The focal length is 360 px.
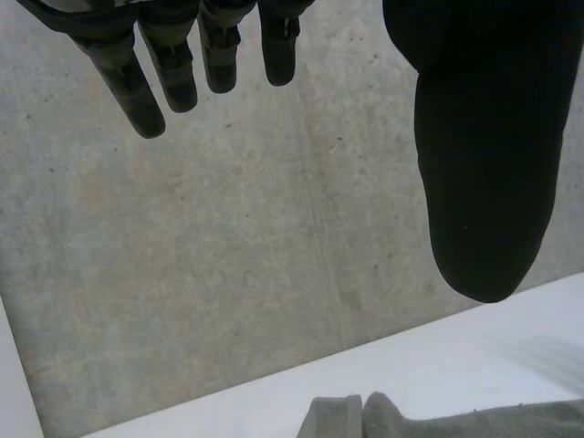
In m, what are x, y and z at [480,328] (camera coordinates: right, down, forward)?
(0.376, 0.213, 0.713)

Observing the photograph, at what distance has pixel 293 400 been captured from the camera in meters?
0.613

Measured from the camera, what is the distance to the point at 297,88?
2.268 ft

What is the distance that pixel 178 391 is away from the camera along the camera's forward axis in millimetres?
674

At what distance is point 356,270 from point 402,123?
0.321 meters

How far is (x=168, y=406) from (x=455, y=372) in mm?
518

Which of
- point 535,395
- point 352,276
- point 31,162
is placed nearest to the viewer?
point 535,395

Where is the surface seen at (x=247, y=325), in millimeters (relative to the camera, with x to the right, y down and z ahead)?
(-88, 201, 697)

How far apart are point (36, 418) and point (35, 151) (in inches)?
17.86

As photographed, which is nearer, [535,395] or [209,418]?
[535,395]

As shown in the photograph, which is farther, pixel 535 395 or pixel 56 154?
pixel 56 154

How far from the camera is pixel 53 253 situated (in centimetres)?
61.6

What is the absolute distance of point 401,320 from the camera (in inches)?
30.31

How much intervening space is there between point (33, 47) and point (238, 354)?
2.125 ft

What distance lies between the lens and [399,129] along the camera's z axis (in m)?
0.743

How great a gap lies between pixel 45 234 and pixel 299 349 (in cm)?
51.2

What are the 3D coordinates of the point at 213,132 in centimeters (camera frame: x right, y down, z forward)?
(-14.6, -16.5, 66.2)

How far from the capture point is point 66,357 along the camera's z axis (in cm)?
63.0

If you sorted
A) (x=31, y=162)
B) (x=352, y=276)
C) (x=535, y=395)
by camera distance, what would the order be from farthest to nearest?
1. (x=352, y=276)
2. (x=31, y=162)
3. (x=535, y=395)

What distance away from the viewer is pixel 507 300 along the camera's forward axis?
2.641ft

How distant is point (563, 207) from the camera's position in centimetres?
85.1

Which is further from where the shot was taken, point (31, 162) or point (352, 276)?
point (352, 276)

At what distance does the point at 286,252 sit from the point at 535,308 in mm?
529
